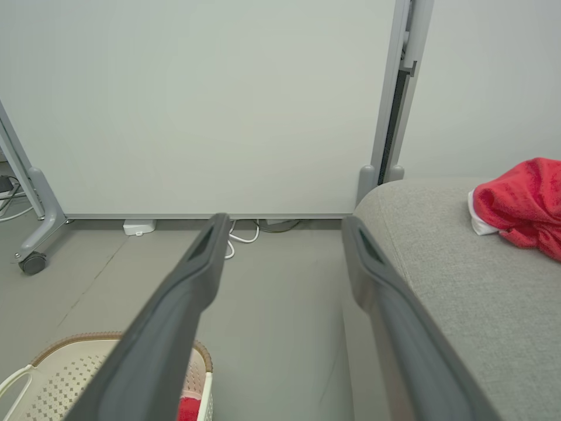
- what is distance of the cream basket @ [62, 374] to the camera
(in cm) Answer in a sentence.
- That's 46.1 cm.
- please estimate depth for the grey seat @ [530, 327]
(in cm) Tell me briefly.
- 23.1 cm.
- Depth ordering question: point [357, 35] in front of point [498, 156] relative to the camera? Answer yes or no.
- yes
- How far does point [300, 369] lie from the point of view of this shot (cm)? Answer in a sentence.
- The camera is 56.1 cm from point [300, 369].
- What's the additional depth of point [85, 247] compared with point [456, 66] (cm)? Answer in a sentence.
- The gap is 27.4 cm.
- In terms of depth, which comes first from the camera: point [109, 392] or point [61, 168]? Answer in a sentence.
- Point [109, 392] is closer.
